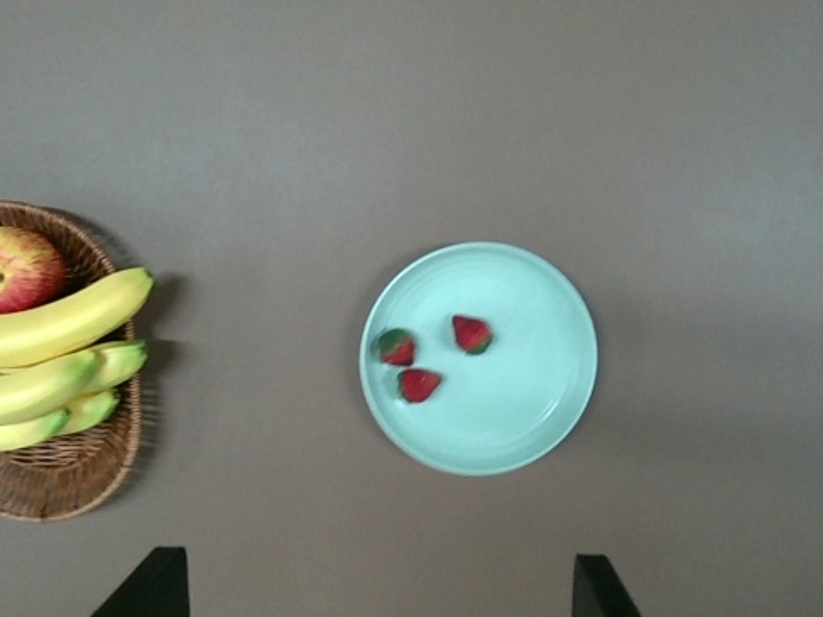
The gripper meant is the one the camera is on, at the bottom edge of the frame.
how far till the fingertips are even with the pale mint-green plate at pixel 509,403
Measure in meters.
0.409
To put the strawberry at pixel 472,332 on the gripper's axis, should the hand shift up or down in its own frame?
up
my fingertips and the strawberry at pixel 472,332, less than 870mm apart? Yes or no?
Yes
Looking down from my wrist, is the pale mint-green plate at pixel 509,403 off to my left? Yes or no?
No
